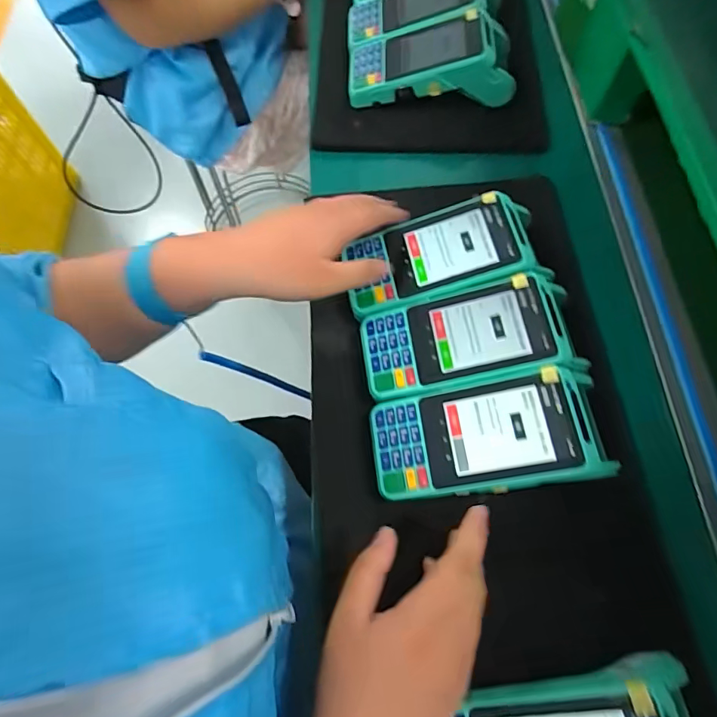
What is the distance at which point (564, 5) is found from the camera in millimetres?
523

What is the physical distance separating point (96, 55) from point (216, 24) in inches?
7.28

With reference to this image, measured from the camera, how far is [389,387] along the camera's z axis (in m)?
0.353

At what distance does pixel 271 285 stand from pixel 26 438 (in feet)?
0.600

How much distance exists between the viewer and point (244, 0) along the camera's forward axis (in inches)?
24.14

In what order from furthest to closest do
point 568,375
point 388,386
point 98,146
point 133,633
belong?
point 98,146 > point 388,386 > point 568,375 > point 133,633

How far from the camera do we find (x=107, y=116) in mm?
1267

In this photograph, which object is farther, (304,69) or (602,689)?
(304,69)

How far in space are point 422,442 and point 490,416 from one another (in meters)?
0.052

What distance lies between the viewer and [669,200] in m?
0.514

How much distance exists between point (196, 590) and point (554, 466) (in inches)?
8.89

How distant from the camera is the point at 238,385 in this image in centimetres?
59.4

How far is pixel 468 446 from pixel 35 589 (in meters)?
0.254

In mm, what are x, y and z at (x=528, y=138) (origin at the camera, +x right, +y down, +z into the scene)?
(178, -230, 477)

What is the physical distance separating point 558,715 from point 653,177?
1.713 ft

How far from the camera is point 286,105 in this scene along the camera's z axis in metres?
0.742

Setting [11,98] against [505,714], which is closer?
[505,714]

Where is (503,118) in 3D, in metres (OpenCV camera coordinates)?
(0.156, -0.258, 0.490)

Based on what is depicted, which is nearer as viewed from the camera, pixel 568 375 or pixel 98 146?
pixel 568 375

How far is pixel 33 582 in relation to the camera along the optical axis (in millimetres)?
147

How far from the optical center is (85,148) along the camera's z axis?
1.333 metres

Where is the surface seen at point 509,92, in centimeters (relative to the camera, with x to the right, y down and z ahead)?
(15.7, -27.7, 47.6)

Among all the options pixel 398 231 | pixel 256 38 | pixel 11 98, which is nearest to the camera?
pixel 398 231
